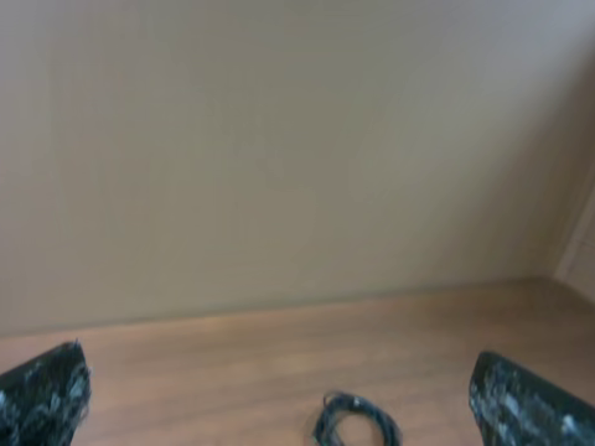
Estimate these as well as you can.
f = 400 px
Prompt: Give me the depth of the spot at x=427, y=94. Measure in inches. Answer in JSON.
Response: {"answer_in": 30.2}

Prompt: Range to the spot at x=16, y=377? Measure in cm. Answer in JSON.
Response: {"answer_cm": 7.0}

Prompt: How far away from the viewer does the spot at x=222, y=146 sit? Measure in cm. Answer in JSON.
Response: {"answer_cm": 69.0}

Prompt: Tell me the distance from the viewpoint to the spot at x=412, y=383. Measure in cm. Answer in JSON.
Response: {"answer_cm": 70.8}

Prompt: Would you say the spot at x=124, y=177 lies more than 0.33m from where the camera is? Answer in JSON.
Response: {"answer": true}

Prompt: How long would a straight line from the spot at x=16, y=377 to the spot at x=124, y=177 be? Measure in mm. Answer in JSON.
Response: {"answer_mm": 645}

